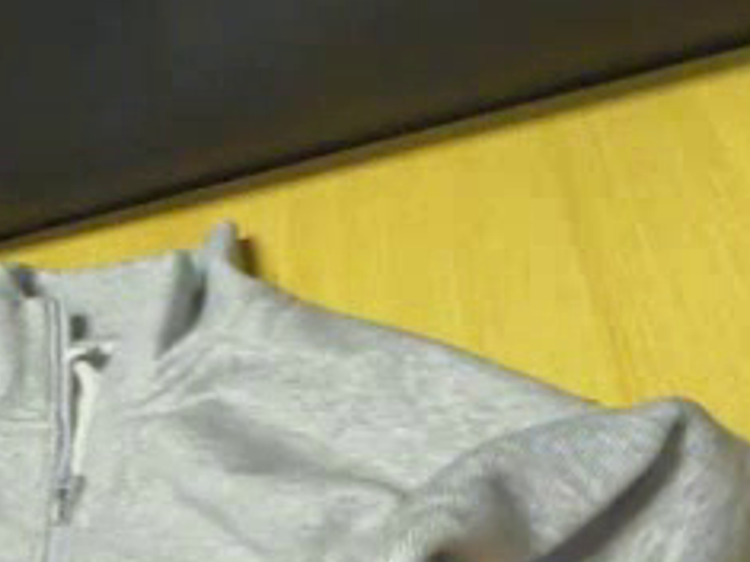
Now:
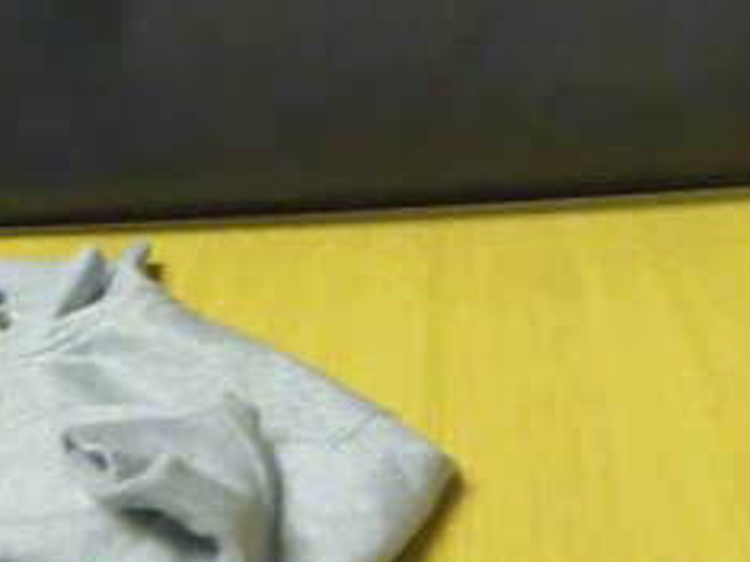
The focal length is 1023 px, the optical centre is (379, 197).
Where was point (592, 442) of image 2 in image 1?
out of view
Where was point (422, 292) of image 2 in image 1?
[573, 221]
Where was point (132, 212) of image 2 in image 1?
[202, 180]
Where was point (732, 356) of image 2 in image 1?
out of view
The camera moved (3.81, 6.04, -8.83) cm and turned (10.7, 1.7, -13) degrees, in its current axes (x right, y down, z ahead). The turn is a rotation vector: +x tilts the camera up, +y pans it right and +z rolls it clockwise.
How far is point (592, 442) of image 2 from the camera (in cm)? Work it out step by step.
Match in image 1: out of view, so can't triangulate
Depth by eye ≈ 42.1 cm
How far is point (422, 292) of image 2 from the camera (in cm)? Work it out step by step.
Match in image 1: (573, 221)
Lens distortion: too large to triangulate
Depth by eye ≈ 55.2 cm
